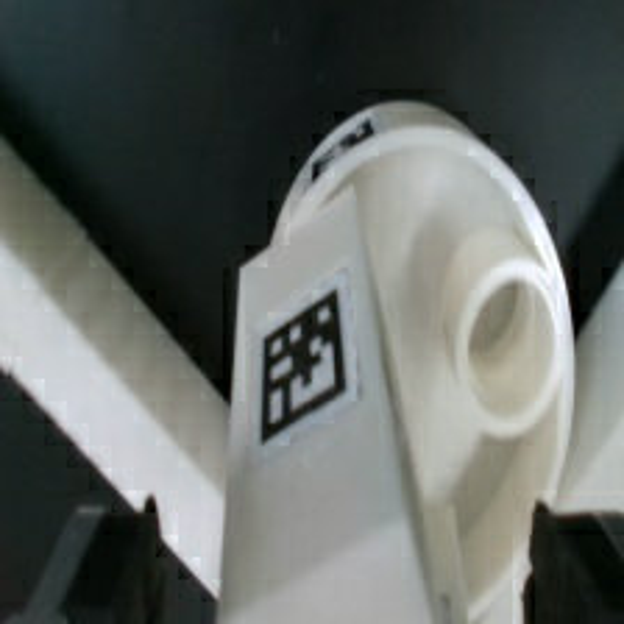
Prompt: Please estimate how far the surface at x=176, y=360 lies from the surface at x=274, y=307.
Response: Close to 6.4 cm.

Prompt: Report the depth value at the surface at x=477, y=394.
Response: Maybe 13.9 cm.

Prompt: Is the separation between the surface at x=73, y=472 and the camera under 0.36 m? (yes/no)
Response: Yes

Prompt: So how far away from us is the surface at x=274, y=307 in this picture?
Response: About 11.2 cm from the camera.

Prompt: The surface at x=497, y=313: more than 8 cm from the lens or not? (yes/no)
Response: Yes

